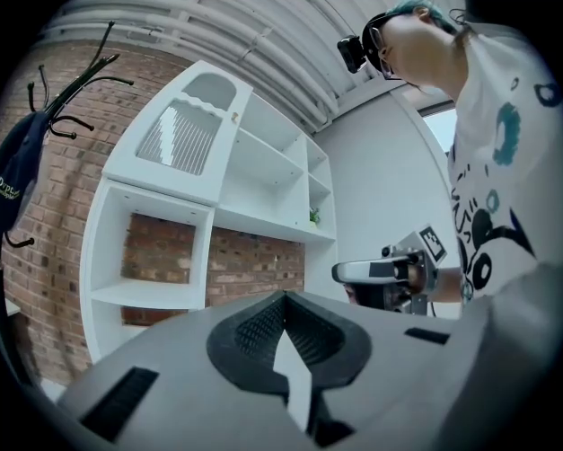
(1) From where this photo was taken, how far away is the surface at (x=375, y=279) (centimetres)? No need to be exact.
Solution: The surface at (x=375, y=279) sits about 15 centimetres away.
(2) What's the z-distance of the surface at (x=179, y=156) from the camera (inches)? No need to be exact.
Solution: Depth: 11 inches.
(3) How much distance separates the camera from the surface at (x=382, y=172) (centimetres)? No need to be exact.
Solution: Approximately 89 centimetres.
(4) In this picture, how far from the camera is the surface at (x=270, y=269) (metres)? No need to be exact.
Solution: It's roughly 0.79 metres from the lens.
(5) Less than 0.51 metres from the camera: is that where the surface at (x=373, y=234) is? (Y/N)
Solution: N
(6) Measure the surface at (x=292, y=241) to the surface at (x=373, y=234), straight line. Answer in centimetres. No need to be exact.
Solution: Around 61 centimetres.
